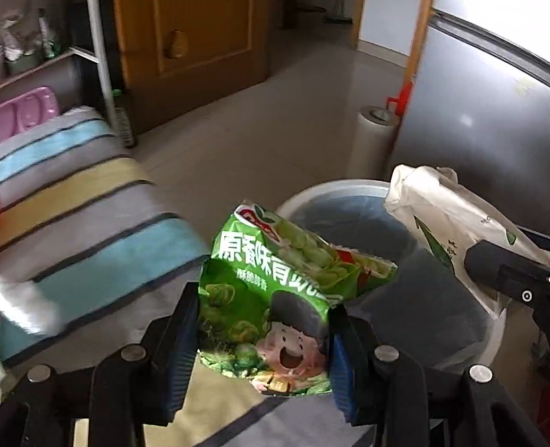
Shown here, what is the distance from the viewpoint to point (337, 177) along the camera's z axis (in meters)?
1.115

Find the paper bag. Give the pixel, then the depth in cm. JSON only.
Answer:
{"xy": [448, 224], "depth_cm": 13.3}

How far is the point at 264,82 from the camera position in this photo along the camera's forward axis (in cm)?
162.6

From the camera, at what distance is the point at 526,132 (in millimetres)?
503

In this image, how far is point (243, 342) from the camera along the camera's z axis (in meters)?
0.101

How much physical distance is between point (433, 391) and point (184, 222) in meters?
0.214

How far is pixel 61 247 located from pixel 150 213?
0.249 ft

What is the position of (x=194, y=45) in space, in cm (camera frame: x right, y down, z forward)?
(-32.4, -72.1, 116.3)

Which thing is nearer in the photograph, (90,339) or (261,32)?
(90,339)

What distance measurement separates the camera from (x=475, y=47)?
0.489 metres

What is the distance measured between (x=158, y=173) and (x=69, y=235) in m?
0.891

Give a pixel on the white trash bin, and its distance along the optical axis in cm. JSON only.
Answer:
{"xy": [337, 193], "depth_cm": 34.3}

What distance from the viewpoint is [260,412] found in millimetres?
152

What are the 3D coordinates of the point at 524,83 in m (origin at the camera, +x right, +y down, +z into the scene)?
(0.492, -0.262, 0.456)

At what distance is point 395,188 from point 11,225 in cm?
29.2

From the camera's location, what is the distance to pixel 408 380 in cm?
6.8

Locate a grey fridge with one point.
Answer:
(527, 53)

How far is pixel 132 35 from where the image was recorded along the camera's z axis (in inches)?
36.81

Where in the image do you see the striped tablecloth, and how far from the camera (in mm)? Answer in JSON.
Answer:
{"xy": [92, 224], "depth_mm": 228}

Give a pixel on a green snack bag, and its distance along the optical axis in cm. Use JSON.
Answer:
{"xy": [281, 303], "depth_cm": 10.1}

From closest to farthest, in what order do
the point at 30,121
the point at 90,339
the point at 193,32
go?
the point at 90,339 → the point at 30,121 → the point at 193,32

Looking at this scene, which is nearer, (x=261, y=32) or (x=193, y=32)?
(x=193, y=32)

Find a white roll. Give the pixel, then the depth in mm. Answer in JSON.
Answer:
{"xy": [371, 141], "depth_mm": 932}
